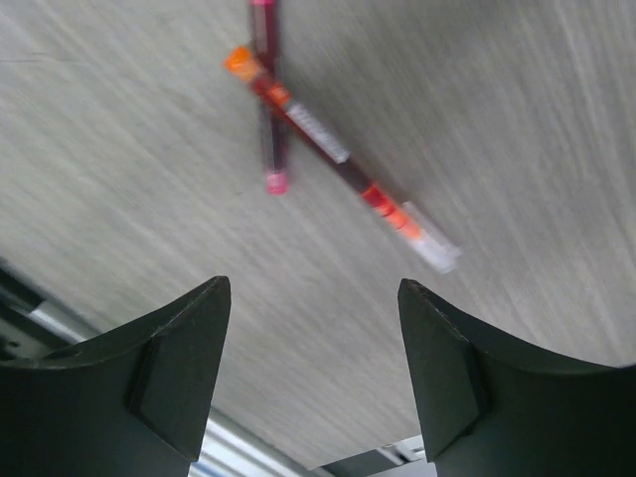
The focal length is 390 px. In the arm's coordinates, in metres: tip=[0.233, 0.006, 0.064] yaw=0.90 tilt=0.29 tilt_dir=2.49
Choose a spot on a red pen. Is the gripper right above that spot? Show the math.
Red pen: at (263, 15)
Where the gripper would land: (314, 215)
Gap right in the picture ≈ -0.018 m
Gap up in the picture ≈ 0.088 m
Picture right, in the arm's axes = (cos(yaw), sin(yaw)) = (cos(0.90), sin(0.90)) = (0.622, 0.783)
Picture up, in the arm's axes = (-sin(yaw), cos(yaw)) = (-0.783, 0.622)
Move = gap right × picture right + gap up × picture up = -0.018 × (0.622, 0.783) + 0.088 × (-0.783, 0.622) = (-0.080, 0.041) m
Goal = tip + move = (0.233, 0.006) + (-0.080, 0.041) = (0.153, 0.047) m
Length of the move = √((-0.080)² + 0.041²) = 0.090 m
Lined up (within 0.02 m)? 0.090 ≥ 0.02, so no
